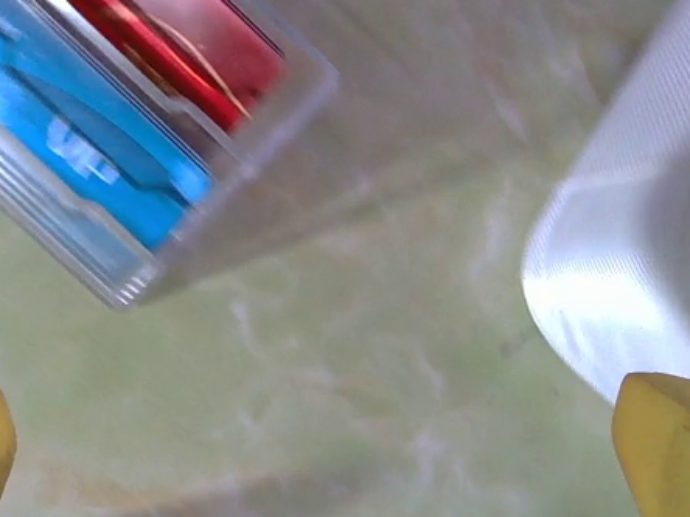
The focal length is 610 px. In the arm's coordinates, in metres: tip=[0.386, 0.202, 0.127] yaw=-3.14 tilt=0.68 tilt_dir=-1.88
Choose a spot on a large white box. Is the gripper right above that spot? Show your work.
Large white box: at (670, 252)
Spot straight below the gripper: (230, 356)
Error right in the picture ≈ 0.115 m
Error up in the picture ≈ 0.028 m
Picture right, in the arm's axes = (cos(yaw), sin(yaw)) = (cos(-3.14), sin(-3.14)) = (-1.000, -0.002)
Picture up, in the arm's axes = (-sin(yaw), cos(yaw)) = (0.002, -1.000)
Move = error right * picture right + error up * picture up = 0.115 * (-1.000, -0.002) + 0.028 * (0.002, -1.000) = (-0.115, -0.028) m
New position = tip + move = (0.386, 0.202) + (-0.115, -0.028) = (0.271, 0.174) m
Distance to move = sqrt((-0.115)^2 + (-0.028)^2) = 0.118 m
Lined up (within 0.02 m)? 0.118 >= 0.02, so no
